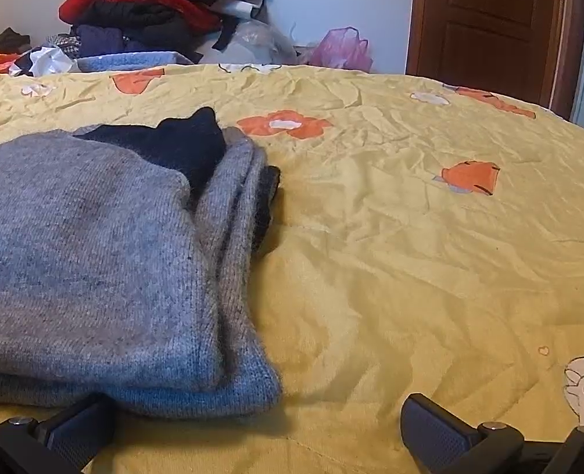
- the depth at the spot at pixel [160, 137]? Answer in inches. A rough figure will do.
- 11in
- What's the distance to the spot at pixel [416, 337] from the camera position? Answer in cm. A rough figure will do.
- 17cm
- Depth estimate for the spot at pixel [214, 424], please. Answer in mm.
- 130mm
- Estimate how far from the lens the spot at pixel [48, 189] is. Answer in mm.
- 194mm
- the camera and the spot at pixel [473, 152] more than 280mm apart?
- yes
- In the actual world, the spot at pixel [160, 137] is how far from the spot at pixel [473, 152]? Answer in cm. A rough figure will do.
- 29cm
